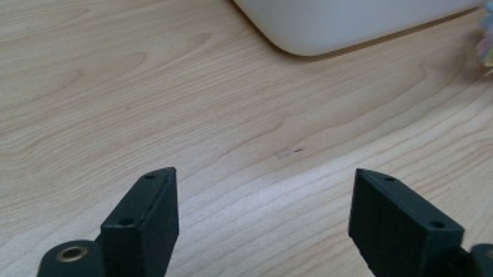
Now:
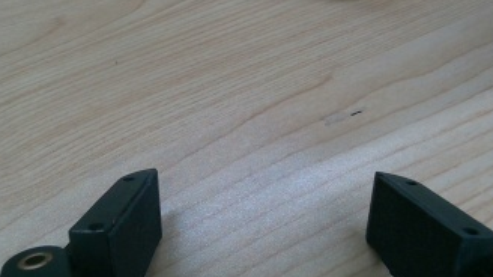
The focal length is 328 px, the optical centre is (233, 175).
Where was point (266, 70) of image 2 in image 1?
[237, 117]
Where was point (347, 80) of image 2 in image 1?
[293, 126]
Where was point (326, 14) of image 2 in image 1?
[280, 74]
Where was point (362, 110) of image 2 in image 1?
[302, 148]
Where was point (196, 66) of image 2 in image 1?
[187, 113]
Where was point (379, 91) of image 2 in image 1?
[314, 134]
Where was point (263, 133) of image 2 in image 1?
[235, 163]
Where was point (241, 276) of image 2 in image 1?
[222, 258]
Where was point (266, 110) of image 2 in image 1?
[237, 147]
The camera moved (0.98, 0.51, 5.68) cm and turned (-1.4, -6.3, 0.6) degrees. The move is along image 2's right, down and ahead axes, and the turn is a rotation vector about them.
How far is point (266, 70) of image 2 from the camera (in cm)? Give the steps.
Same point in image 1: (237, 117)
Lens distortion: small
With the camera's turn undone = (237, 117) rotated by (1.4, 6.3, -0.6) degrees = (273, 108)
Parallax in y = 108 − 70 = 38 px
Pixels from centre = 108 − 175 = -67 px
Depth = (focal length × move down − pixels from centre × move ahead) / parallax = (328 × 0.51 − (-67) × 5.68) / 38 = (167.28 − (-380.56)) / 38 = 547.84 / 38 = 14.4 cm
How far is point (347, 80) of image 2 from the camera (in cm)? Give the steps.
Same point in image 1: (293, 126)
Lens distortion: small
With the camera's turn undone = (293, 126) rotated by (1.4, 6.3, -0.6) degrees = (331, 116)
Parallax in y = 116 − 80 = 36 px
Pixels from centre = 116 − 175 = -59 px
Depth = (focal length × move down − pixels from centre × move ahead) / parallax = (328 × 0.51 − (-59) × 5.68) / 36 = (167.28 − (-335.12)) / 36 = 502.4 / 36 = 14.0 cm
